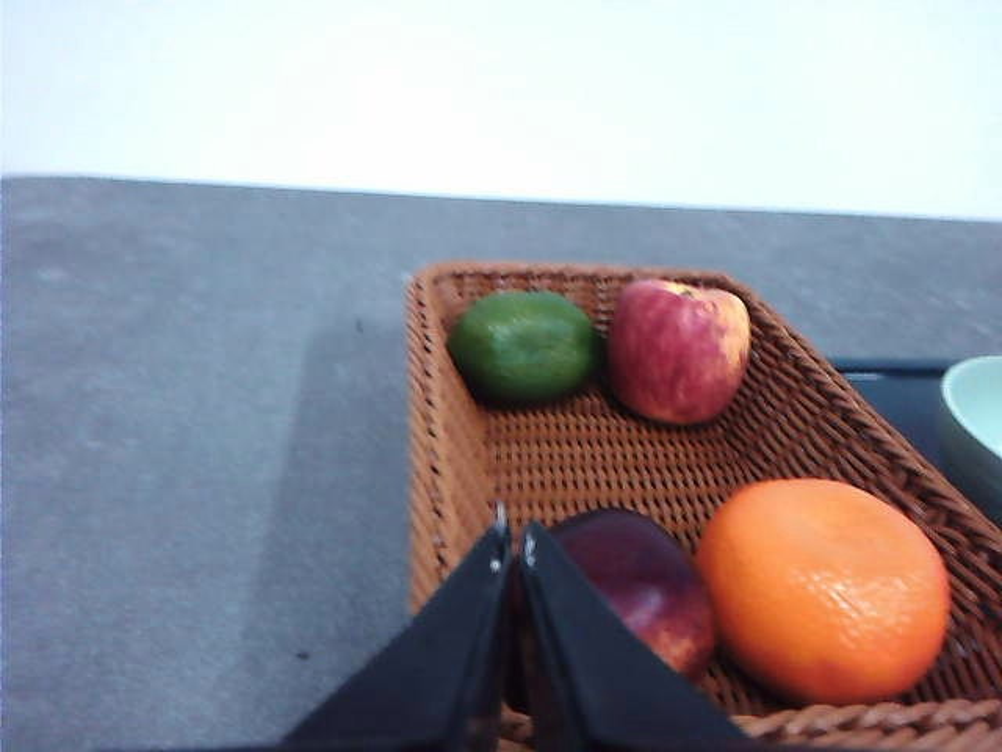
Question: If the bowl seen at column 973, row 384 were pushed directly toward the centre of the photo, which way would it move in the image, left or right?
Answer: Left.

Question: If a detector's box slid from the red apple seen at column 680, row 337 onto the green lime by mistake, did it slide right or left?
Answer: Left.

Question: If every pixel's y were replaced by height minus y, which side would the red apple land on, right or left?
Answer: Right.

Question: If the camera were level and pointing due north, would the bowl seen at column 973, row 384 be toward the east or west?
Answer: East.

